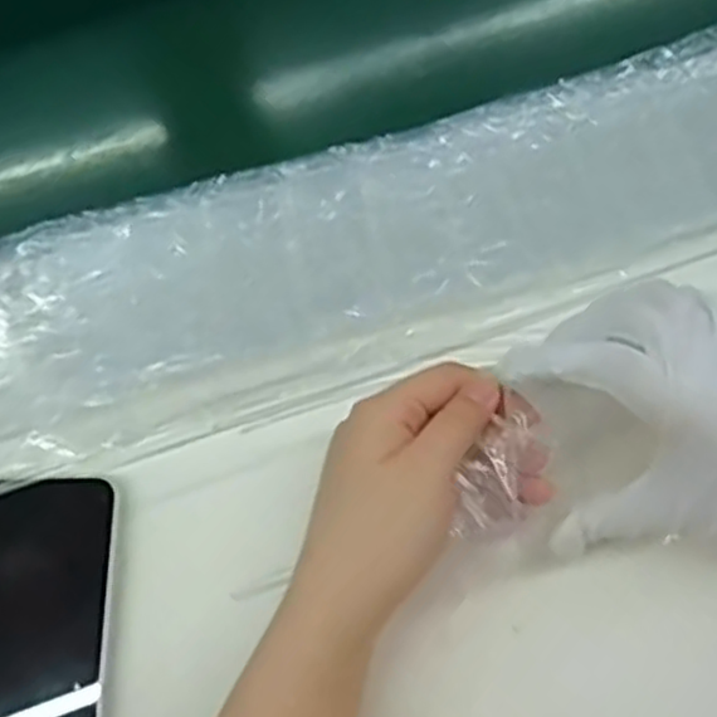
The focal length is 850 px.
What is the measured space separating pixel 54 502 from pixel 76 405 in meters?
0.04

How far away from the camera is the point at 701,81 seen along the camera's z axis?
44.3cm

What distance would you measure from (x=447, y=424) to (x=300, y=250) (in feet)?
0.41

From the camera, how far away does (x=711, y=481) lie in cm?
34.0

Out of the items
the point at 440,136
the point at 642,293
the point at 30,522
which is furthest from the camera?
the point at 440,136

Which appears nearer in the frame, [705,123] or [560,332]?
[560,332]

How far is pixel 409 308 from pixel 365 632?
0.15 m

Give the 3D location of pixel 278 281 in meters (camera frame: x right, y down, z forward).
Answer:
(-0.038, -0.038, 0.418)

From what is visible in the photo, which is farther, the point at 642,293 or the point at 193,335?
the point at 193,335

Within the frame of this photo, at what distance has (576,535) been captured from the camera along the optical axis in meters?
0.36

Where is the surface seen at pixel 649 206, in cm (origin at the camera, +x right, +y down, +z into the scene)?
(15.1, -7.8, 42.8)

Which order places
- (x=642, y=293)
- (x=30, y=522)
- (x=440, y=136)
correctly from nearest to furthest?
(x=642, y=293), (x=30, y=522), (x=440, y=136)

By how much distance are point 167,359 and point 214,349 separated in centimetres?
2.2

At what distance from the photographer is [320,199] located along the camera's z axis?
0.43 meters

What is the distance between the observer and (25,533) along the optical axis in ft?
1.30

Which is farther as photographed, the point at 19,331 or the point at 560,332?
the point at 19,331

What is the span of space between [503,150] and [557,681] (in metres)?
0.26

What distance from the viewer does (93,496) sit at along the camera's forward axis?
1.304ft

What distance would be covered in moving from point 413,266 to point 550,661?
194mm

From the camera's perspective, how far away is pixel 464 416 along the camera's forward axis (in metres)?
0.36

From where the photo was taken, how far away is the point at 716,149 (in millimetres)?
430

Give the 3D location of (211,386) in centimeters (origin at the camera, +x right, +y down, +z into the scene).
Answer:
(-6.9, 1.3, 40.9)

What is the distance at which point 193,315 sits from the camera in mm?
414
